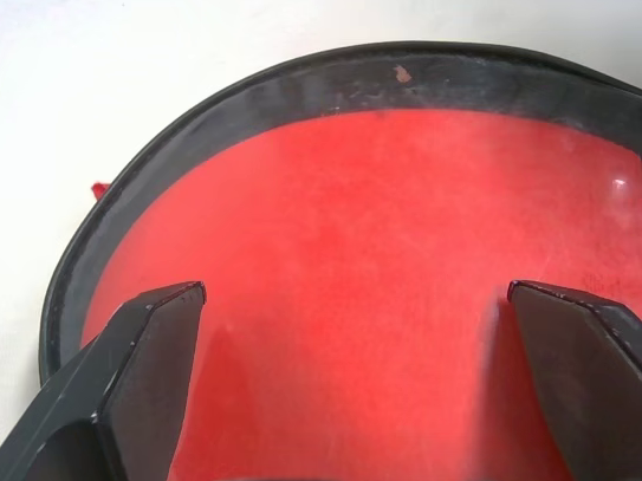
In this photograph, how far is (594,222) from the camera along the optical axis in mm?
119

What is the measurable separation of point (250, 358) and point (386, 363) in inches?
1.24

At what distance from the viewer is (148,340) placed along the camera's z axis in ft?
0.233

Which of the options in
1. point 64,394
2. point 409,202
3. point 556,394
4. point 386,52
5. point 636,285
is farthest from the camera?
point 386,52

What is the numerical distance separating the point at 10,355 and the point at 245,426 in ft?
0.287

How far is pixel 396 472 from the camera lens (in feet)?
0.295

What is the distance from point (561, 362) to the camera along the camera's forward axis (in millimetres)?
82

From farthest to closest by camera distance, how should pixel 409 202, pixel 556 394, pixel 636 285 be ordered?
pixel 409 202 → pixel 636 285 → pixel 556 394

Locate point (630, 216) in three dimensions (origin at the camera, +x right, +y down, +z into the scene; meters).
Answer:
(0.079, -0.006, 0.118)

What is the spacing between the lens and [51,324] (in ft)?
0.382

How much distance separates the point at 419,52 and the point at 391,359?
0.109 metres

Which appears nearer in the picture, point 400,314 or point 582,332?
point 582,332

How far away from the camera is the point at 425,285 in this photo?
0.114 meters

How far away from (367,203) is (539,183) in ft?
0.156

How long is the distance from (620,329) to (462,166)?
0.075 meters

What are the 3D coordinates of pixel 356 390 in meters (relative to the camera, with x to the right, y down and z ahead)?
(0.008, 0.033, 0.101)

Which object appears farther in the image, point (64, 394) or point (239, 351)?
point (239, 351)

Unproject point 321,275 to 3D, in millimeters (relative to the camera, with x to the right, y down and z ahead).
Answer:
(0, 9, 120)

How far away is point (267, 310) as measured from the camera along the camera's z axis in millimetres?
116

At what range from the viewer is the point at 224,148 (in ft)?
0.507

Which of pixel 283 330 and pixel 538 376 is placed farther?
pixel 283 330

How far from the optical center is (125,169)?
5.79 inches
